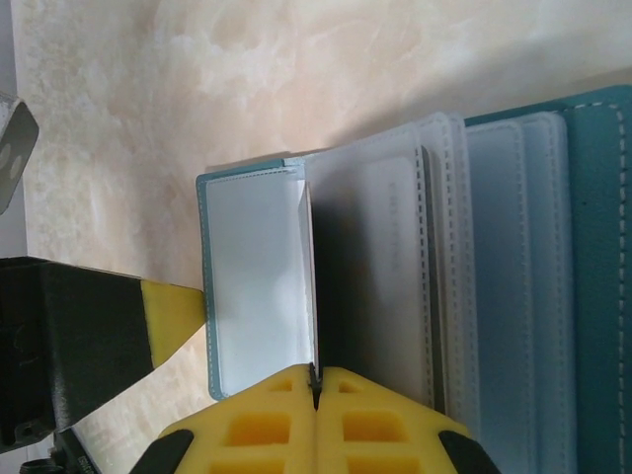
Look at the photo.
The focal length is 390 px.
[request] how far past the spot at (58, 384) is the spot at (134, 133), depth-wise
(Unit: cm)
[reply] 10 cm.
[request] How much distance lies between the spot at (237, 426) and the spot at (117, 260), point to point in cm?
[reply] 24 cm.
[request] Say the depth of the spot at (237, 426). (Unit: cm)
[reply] 7 cm.
